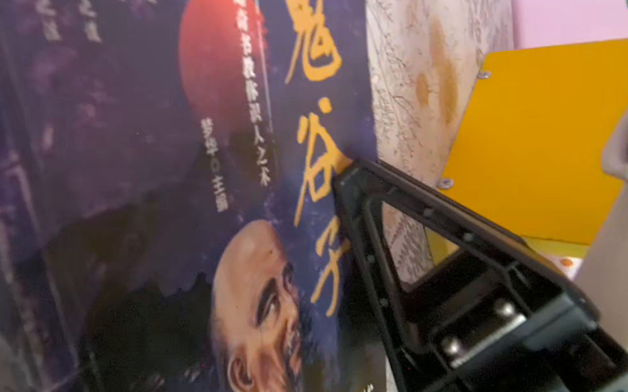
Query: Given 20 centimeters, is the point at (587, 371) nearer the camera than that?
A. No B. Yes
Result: B.
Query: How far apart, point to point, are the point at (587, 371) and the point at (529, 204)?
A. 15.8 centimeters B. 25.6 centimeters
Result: A.
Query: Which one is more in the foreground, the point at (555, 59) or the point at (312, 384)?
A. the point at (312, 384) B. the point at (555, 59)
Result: A.
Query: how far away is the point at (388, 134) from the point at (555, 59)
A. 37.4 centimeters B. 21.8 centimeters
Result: B.
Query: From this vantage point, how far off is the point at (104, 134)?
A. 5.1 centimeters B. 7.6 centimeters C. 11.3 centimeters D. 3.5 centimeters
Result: B.
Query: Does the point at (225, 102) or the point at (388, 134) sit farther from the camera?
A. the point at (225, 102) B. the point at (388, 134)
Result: B.
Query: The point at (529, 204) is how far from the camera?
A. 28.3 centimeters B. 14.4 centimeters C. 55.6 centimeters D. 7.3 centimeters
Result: A.
